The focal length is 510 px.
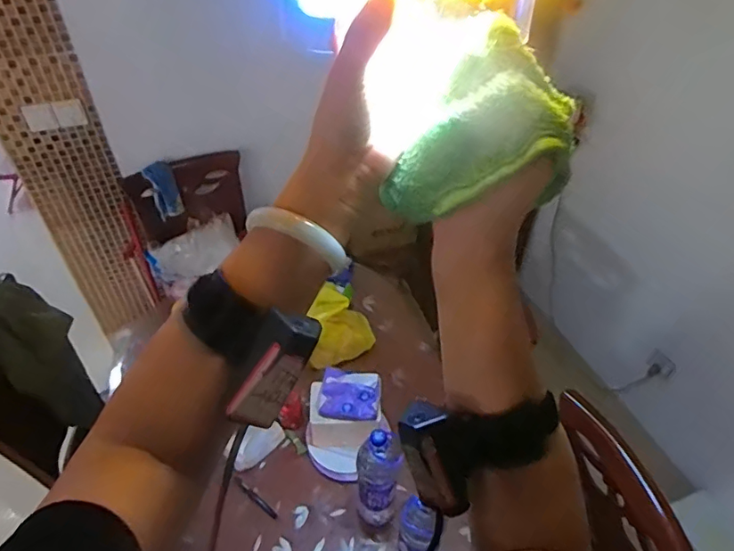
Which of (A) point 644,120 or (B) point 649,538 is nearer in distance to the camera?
(B) point 649,538

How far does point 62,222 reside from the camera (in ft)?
5.912

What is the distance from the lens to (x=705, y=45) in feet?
5.523

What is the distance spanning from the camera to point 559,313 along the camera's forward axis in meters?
2.283

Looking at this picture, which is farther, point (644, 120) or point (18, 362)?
point (644, 120)

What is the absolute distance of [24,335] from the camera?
130.3cm

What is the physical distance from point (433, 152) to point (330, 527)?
3.393 ft

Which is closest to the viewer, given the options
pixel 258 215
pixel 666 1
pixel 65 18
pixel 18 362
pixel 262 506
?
pixel 258 215

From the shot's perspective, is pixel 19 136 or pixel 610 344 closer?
pixel 19 136

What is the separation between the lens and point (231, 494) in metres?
1.142

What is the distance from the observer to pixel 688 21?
5.500 ft

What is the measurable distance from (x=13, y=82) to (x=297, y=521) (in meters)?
1.434

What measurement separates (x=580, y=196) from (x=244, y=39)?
1.509 meters

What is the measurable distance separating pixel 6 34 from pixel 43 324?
79.9 centimetres

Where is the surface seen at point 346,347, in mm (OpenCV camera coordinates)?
(-54, 193, 1373)

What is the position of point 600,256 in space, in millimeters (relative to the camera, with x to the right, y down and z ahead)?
(989, -81, 2157)

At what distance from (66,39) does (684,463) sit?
2.461 m

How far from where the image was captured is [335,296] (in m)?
1.367

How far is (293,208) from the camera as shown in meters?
0.317

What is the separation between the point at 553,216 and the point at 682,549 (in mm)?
1587

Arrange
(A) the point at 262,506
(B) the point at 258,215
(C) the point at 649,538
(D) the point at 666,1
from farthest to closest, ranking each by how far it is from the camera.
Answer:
1. (D) the point at 666,1
2. (A) the point at 262,506
3. (C) the point at 649,538
4. (B) the point at 258,215

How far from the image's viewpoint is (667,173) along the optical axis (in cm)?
189.5

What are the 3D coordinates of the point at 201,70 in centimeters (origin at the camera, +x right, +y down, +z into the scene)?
(-55.1, -68.2, 169.9)
